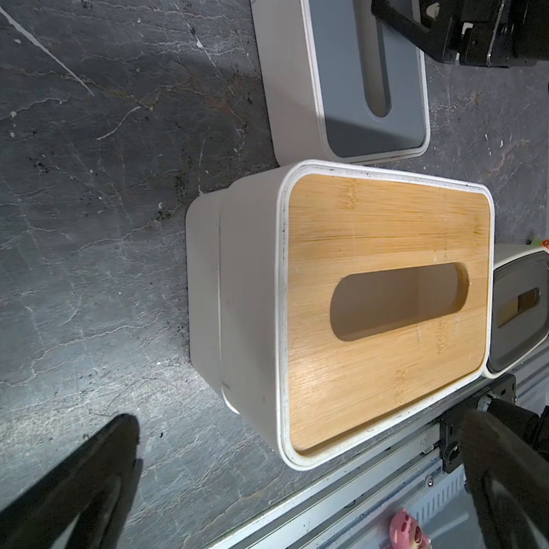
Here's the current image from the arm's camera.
Identify which of the brown-lidded box at (393, 370) and the grey-lidded box at (348, 65) is closer to the gripper's fingertips.

the brown-lidded box

Is the claw right of the bamboo-lidded box at (383, 230)? Answer yes or no.

no

The bamboo-lidded box at (383, 230) doesn't move. Which direction in the frame, up or down, does the brown-lidded box at (393, 370) have to travel to reach it?

up

